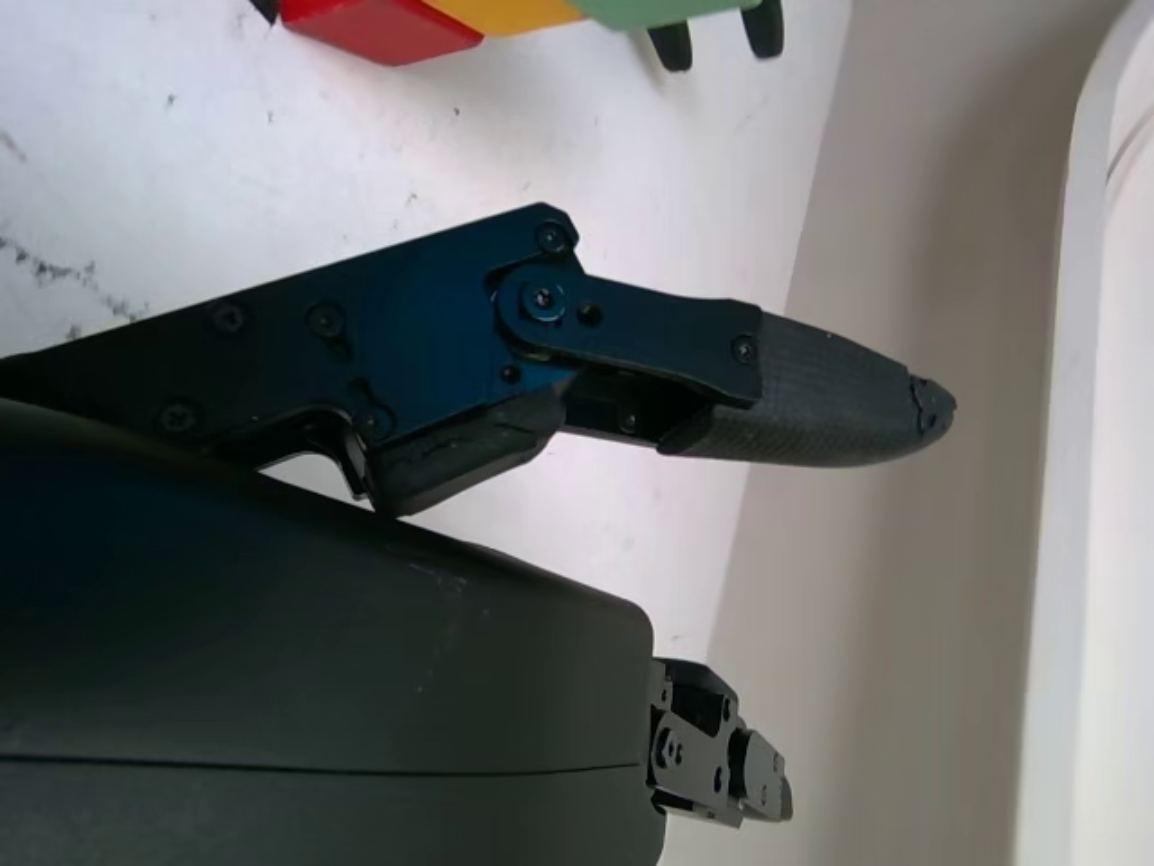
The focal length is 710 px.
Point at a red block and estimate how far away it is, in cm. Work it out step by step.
Location: (386, 31)
Opposite edges: (300, 32), (478, 32)
Apparent size = 478 − 300 = 178 px
True size ≈ 6.0 cm
Depth = focal length × true size ÷ apparent size = 710 × 6.0 ÷ 178 = 23.9 cm
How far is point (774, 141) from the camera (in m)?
0.693
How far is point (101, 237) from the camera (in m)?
0.191
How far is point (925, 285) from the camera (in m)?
1.032
